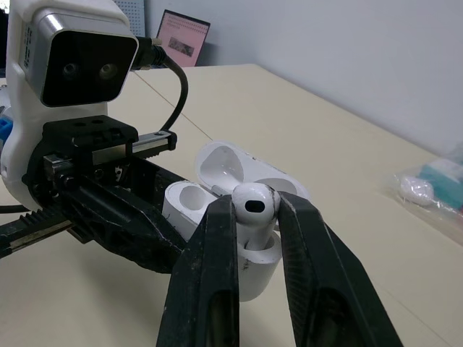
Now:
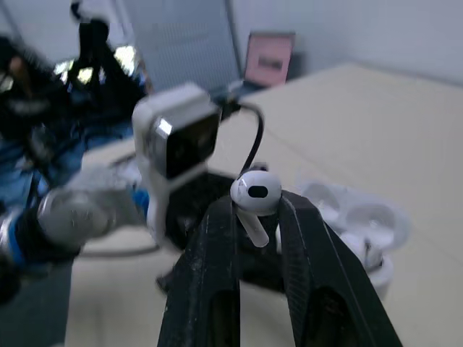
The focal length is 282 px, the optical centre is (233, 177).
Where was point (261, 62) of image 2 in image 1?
[172, 43]
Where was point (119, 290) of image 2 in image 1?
out of view
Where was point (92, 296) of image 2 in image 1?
out of view
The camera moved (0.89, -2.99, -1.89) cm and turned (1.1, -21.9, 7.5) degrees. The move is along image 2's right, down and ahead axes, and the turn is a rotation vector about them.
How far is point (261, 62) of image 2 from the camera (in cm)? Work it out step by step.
In image 1: (172, 43)
Lens distortion: small
Corrected for the turn = (172, 43) rotated by (-1.1, 21.9, -7.5) degrees = (265, 54)
Parallax in y = 54 - 62 = -8 px, too small to triangulate
Depth by eye: about 120.5 cm
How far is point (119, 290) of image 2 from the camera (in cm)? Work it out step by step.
In image 1: out of view, so can't triangulate
Depth by eye: about 32.0 cm
